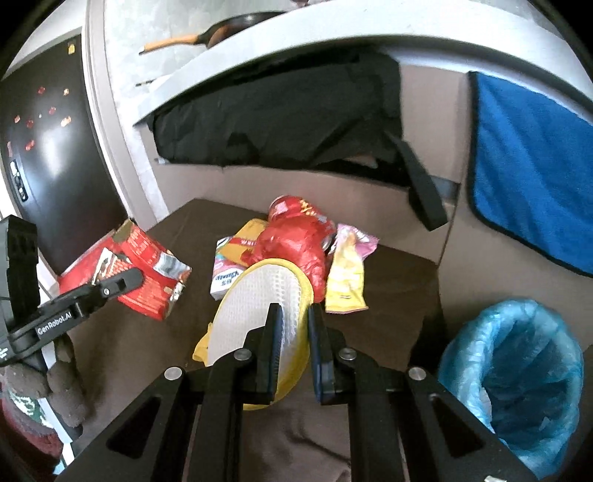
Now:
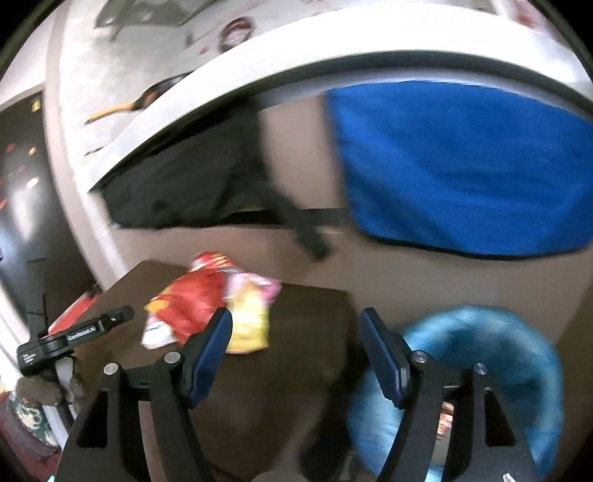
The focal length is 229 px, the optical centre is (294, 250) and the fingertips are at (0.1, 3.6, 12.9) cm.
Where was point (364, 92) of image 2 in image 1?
[507, 88]
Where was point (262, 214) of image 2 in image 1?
[367, 167]
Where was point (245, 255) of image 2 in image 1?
[335, 206]
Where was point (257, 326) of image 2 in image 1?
[355, 285]
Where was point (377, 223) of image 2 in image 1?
[489, 206]
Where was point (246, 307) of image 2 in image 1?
[345, 263]
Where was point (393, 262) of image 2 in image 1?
[487, 245]
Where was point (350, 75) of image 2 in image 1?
[493, 66]
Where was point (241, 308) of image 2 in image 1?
[340, 264]
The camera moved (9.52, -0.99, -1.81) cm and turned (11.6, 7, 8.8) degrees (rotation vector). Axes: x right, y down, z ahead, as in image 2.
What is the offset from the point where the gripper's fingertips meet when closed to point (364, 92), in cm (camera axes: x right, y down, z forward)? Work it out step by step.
Same point in image 1: (507, 88)
Lens distortion: too large to triangulate
Depth ≈ 16.3 cm
Right of the camera ≈ 6.2 cm
Down from the camera ≈ -14.3 cm
Offset = (right, down, depth) - fingertips = (6.2, -14.3, 16.3) - (0.1, 3.6, 12.9) = (6.1, -17.9, 3.4) cm
If I closed now, would that point be between the fingertips? no
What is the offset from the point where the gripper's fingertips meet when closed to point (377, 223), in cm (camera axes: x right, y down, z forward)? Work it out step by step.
Same point in image 1: (489, 206)
Lens distortion: too large to triangulate
Depth ≈ 22.6 cm
Right of the camera ≈ 8.6 cm
Down from the camera ≈ -2.8 cm
Offset = (right, down, depth) - fingertips = (8.6, -2.8, 22.6) - (0.1, 3.6, 12.9) = (8.5, -6.4, 9.7) cm
If I closed now, would that point be between the fingertips? no
